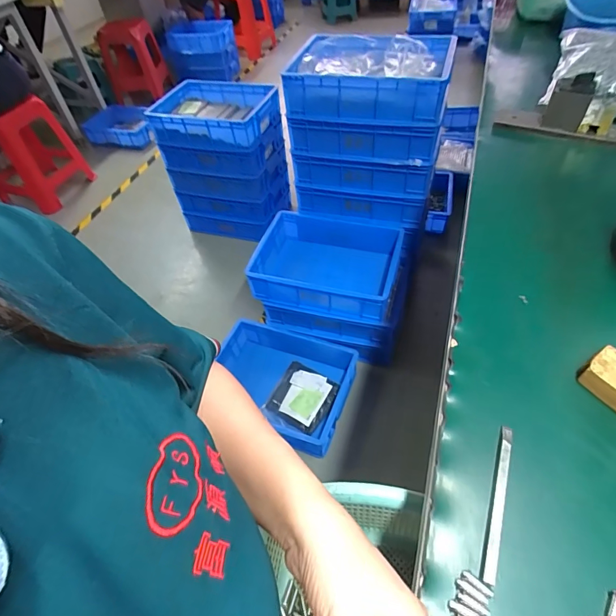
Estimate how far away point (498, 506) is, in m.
0.307
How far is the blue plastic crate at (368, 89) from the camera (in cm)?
105.7
